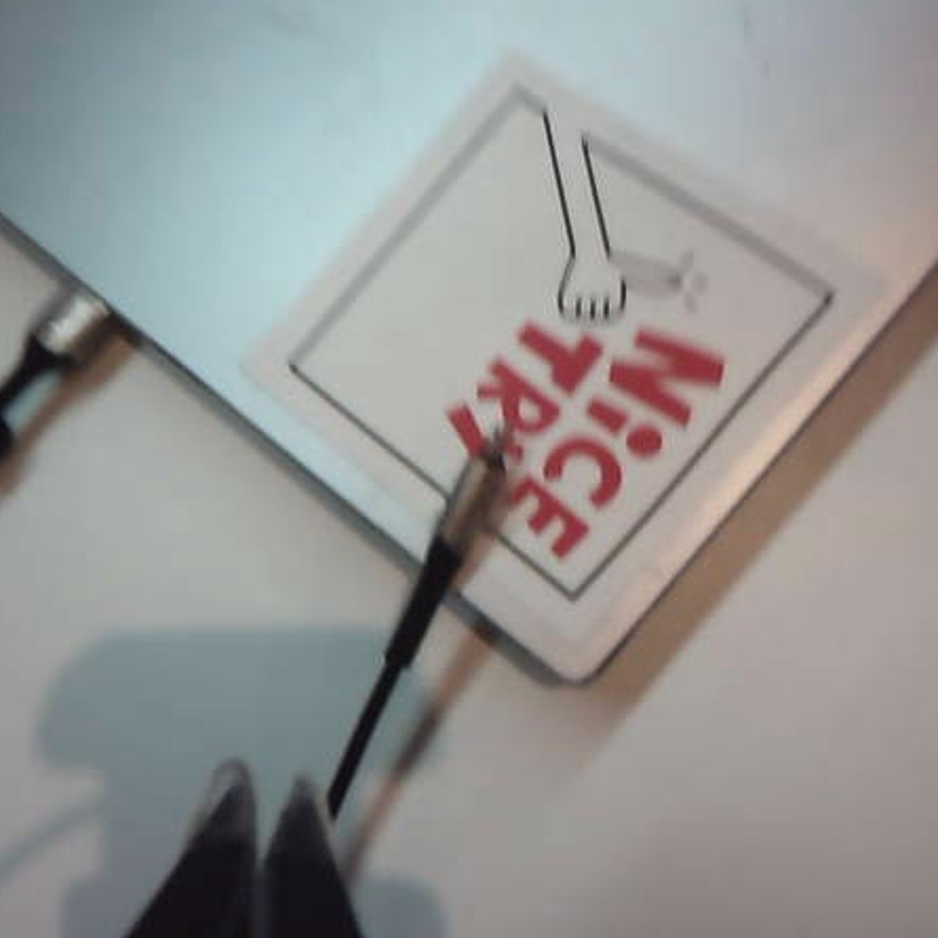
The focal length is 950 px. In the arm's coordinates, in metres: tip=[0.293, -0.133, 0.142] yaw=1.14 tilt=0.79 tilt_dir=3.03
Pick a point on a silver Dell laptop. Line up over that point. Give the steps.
Silver Dell laptop: pixel (365, 169)
Spot straight below the gripper: (469, 742)
Gap right in the image ~ -0.018 m
Gap up in the image ~ 0.120 m
Image right, in the arm's axes = (cos(yaw), sin(yaw)) = (cos(1.14), sin(1.14)) = (0.418, 0.909)
Image up, in the arm's axes = (-sin(yaw), cos(yaw)) = (-0.909, 0.418)
Move = gap right * image right + gap up * image up = -0.018 * (0.418, 0.909) + 0.120 * (-0.909, 0.418) = (-0.117, 0.034) m
Target = tip + move = (0.293, -0.133) + (-0.117, 0.034) = (0.176, -0.099) m
Distance to move = sqrt((-0.117)**2 + 0.034**2) = 0.122 m
Lined up before moving (within 0.02 m)? 0.122 >= 0.02, so no
